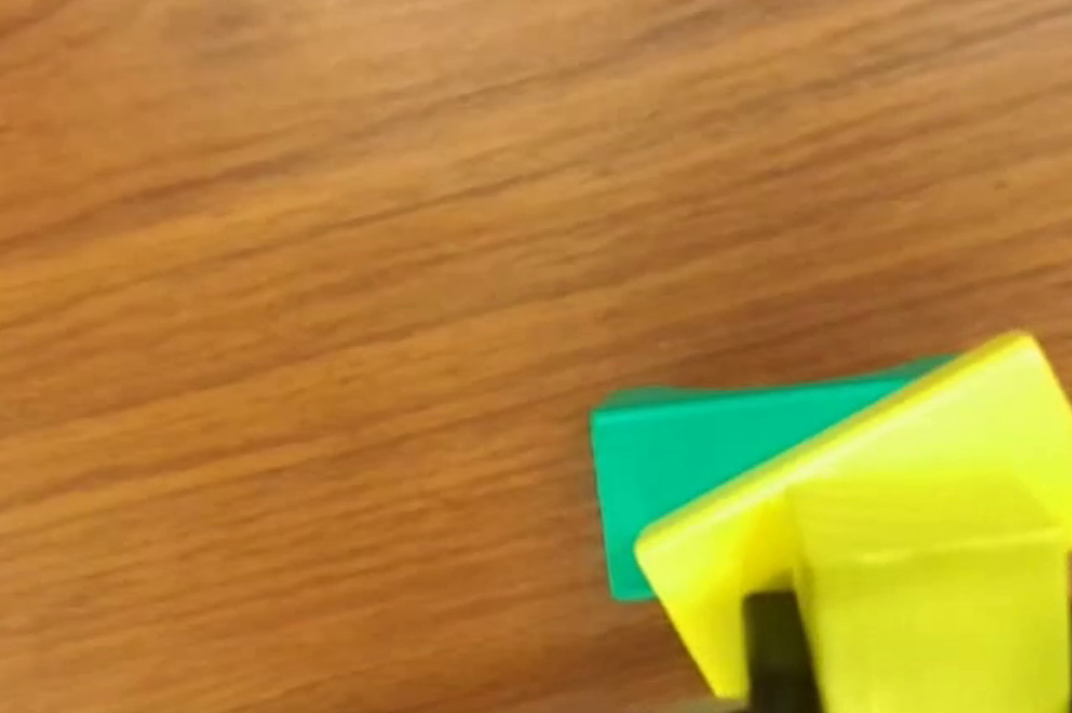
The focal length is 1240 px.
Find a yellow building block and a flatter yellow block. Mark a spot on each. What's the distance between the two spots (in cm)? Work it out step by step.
Yellow building block: at (939, 649), depth ≈ 14.3 cm
Flatter yellow block: at (971, 428), depth ≈ 16.2 cm
Difference in the image plane ≈ 2.8 cm
Depth difference = 16.2 − 14.3 = 1.9 cm
Straight-line distance = √(difference in the image plane² + depth difference²) = √(2.8² + 1.9²) = 3.4 cm
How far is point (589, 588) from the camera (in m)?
0.216
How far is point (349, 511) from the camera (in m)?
0.215
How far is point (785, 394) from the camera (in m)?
0.173
